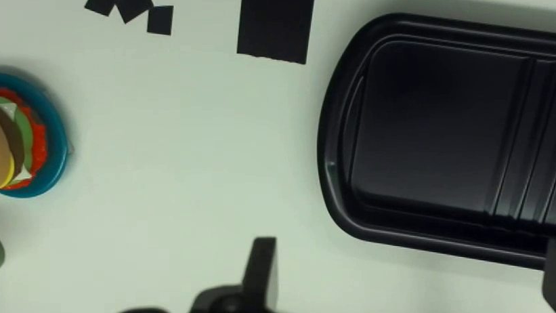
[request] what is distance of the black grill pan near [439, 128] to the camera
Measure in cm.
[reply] 34.1cm
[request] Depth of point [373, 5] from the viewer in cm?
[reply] 33.3cm
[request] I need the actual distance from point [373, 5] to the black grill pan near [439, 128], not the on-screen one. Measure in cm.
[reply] 9.4cm
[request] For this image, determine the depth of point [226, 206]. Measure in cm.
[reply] 39.0cm
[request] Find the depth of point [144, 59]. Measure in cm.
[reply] 37.4cm
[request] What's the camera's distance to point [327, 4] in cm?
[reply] 33.9cm
